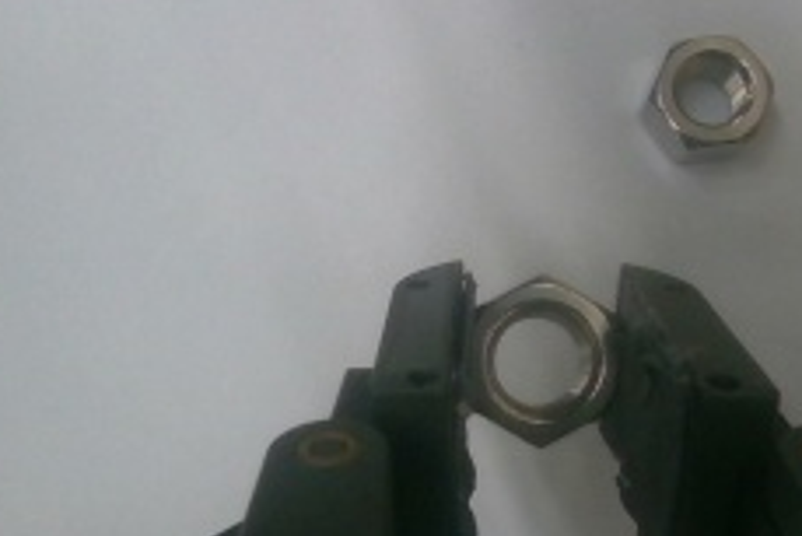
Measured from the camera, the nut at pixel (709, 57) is 14.3 cm away.
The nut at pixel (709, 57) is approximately 2.0 cm in width.
